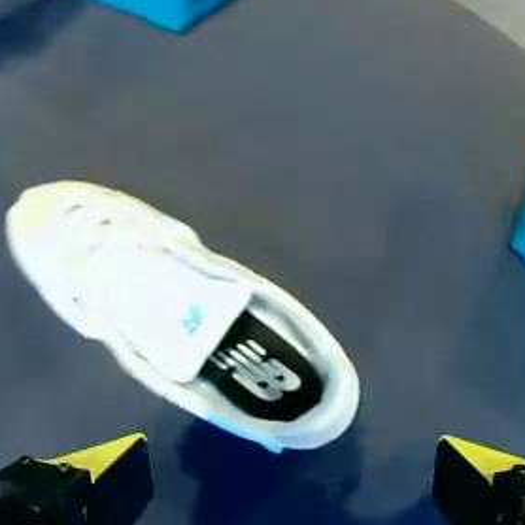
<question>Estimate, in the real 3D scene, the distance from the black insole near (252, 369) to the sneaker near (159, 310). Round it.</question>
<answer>8 centimetres</answer>
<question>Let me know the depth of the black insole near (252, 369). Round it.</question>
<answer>26 centimetres</answer>
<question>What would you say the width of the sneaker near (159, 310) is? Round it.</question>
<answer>9 centimetres</answer>
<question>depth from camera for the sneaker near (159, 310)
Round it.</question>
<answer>21 centimetres</answer>
